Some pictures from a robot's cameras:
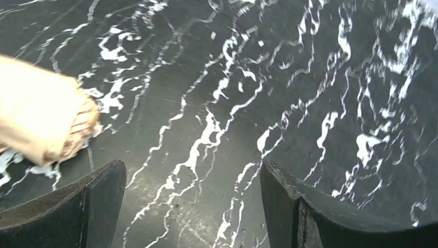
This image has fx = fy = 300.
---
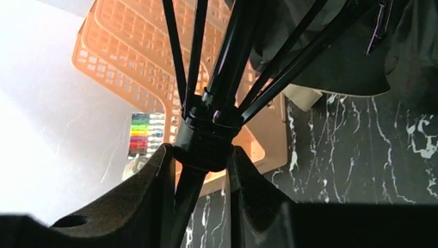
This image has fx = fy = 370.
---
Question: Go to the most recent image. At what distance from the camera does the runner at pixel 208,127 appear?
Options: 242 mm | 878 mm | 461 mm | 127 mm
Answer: 127 mm

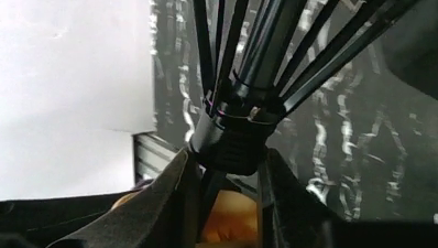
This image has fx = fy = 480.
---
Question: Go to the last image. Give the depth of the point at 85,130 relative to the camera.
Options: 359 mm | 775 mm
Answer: 775 mm

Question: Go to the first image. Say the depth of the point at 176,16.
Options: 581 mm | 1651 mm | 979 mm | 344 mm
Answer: 344 mm

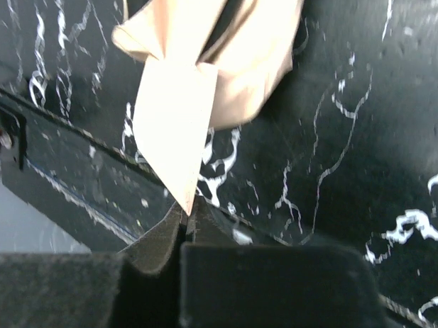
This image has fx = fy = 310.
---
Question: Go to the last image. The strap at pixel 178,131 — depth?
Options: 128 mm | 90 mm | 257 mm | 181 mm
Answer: 128 mm

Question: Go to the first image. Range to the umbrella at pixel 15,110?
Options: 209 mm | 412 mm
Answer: 209 mm

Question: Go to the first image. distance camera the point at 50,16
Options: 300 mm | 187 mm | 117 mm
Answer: 300 mm

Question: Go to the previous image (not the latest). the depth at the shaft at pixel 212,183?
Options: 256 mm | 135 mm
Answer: 135 mm

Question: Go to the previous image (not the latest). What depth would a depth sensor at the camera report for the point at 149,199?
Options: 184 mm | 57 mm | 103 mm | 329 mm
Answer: 103 mm

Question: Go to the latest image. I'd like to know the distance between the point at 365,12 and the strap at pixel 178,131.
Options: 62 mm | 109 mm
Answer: 109 mm

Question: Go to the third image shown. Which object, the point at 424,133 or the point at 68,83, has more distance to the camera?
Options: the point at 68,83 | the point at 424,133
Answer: the point at 68,83

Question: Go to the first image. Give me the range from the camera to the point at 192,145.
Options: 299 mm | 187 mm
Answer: 299 mm

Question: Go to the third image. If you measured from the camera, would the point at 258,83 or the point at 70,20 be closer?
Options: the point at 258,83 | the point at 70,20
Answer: the point at 258,83

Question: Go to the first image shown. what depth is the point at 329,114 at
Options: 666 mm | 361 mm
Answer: 361 mm

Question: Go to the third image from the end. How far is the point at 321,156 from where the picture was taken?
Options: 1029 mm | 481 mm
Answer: 481 mm

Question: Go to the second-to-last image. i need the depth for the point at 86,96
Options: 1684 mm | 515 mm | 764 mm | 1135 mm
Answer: 764 mm

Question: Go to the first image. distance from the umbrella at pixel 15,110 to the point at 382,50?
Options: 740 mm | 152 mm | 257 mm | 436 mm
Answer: 436 mm

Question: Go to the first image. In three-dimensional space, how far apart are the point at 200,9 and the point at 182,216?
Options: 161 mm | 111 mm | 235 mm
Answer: 235 mm

